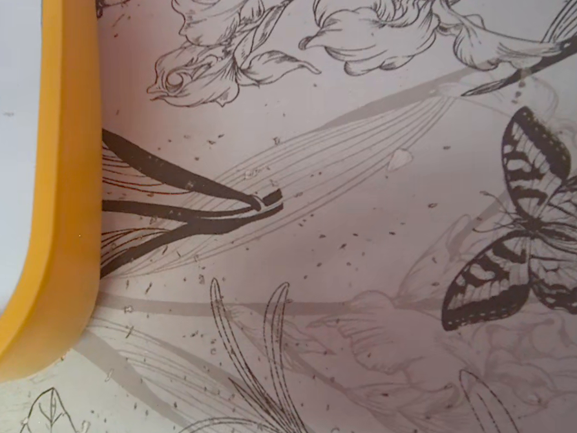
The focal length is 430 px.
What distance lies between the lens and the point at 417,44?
0.732 feet

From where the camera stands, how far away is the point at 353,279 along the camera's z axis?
0.19 metres

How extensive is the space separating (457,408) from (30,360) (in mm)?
154

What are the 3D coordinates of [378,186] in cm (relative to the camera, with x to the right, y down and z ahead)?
(3.5, -1.1, 20.0)

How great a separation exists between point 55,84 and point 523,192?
0.593ft

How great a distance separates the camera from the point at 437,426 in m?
0.17

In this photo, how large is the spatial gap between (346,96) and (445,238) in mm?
73

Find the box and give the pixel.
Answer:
(68, 150)

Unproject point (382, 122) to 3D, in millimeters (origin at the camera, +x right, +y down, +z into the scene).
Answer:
(38, -37, 211)

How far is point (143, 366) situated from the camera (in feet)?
0.57

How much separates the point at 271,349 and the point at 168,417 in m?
0.05

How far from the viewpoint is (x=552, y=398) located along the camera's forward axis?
172mm

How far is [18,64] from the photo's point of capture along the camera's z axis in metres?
0.19

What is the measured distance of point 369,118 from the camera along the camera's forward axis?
212 mm

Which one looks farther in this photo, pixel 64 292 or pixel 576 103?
pixel 576 103

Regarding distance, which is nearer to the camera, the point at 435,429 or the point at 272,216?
the point at 435,429

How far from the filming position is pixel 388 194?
0.20 meters

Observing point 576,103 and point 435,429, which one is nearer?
point 435,429
